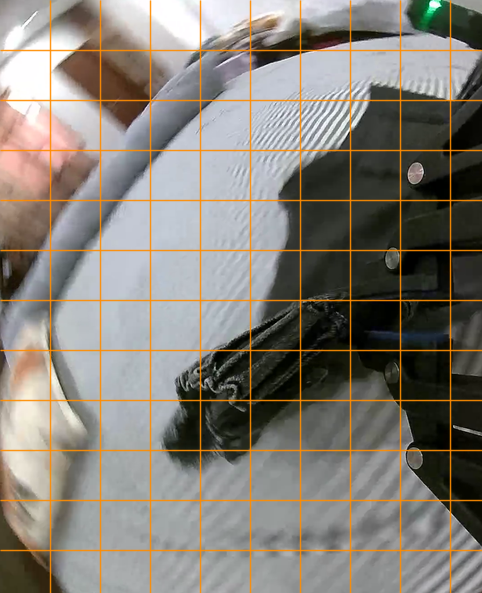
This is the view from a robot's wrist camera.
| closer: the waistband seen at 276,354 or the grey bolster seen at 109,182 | the waistband |
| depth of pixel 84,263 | 834 mm |
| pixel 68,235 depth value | 863 mm |
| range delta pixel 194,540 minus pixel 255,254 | -134 mm |
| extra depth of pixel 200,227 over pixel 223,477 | 223 mm |
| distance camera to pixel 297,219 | 306 mm |
